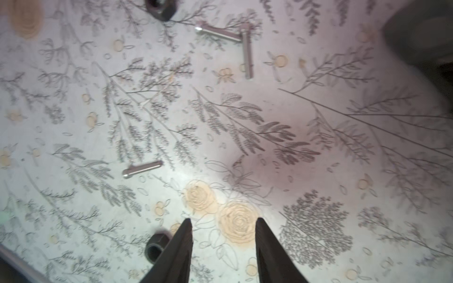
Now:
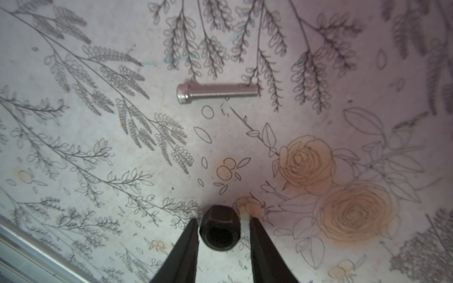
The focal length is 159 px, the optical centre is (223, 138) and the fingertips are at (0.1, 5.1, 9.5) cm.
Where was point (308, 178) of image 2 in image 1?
[203, 203]
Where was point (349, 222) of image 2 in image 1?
[239, 227]
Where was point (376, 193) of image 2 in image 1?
[244, 204]
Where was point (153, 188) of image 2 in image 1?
[124, 230]
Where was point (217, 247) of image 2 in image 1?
[153, 261]
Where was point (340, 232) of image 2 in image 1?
[238, 236]
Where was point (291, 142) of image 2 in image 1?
[186, 185]
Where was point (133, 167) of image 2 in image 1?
[111, 219]
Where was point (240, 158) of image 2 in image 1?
[165, 200]
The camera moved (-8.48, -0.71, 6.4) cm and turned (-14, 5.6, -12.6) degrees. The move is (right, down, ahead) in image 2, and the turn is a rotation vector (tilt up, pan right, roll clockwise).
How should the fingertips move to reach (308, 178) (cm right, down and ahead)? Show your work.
Same point in image 1: (203, 203)
Lens distortion: small
Corrected for the turn = (203, 203) rotated by (14, -5.6, 12.6) degrees = (180, 155)
Parallax in x = 180 - 308 = -128 px
Pixels from centre = 180 - 223 = -43 px
Depth = (focal length · move right - pixels from centre · move ahead) / parallax = (159 · (-8.48) - (-43) · 6.4) / (-128) = (-1348.32 - (-275.2)) / (-128) = -1073.12 / (-128) = 8.4 cm
Right of the camera ≈ 4.5 cm
Down from the camera ≈ 1.9 cm
Offset = (right, down, depth) - fingertips = (4.5, 1.9, 8.4) - (0.1, 5.1, 9.5) = (4.4, -3.2, -1.1) cm
Is that point where the fingertips would close? no
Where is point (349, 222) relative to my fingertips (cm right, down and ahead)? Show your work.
Same point in image 1: (239, 227)
Lens distortion: small
Corrected for the turn = (239, 227) rotated by (14, -5.6, 12.6) degrees = (209, 181)
Parallax in x = 209 - 349 = -140 px
Pixels from centre = 209 - 223 = -14 px
Depth = (focal length · move right - pixels from centre · move ahead) / parallax = (159 · (-8.48) - (-14) · 6.4) / (-140) = (-1348.32 - (-89.6)) / (-140) = -1258.72 / (-140) = 9.0 cm
Right of the camera ≈ 7.1 cm
Down from the camera ≈ 4.4 cm
Offset = (right, down, depth) - fingertips = (7.1, 4.4, 9.0) - (0.1, 5.1, 9.5) = (7.0, -0.7, -0.5) cm
Is that point where the fingertips would close? no
